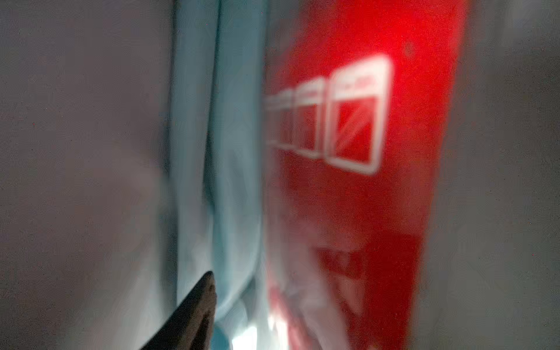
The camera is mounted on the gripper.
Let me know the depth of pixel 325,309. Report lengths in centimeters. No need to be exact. Around 11 centimeters.
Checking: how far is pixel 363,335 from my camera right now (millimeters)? 59 millimeters.
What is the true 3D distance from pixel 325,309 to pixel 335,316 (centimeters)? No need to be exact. I get 4 centimeters.
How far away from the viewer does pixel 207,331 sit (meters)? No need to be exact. Pixel 207,331 sits about 0.08 meters away.
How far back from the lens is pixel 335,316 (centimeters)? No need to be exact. Roughly 8 centimeters.
